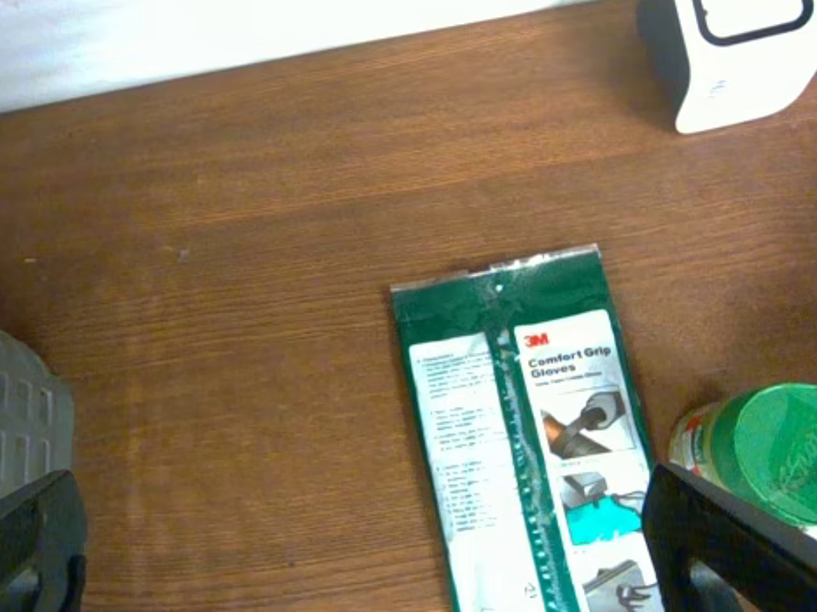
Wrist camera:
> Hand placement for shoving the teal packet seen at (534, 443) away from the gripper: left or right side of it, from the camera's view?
Left.
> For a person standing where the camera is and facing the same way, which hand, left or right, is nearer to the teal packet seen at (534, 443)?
Right.
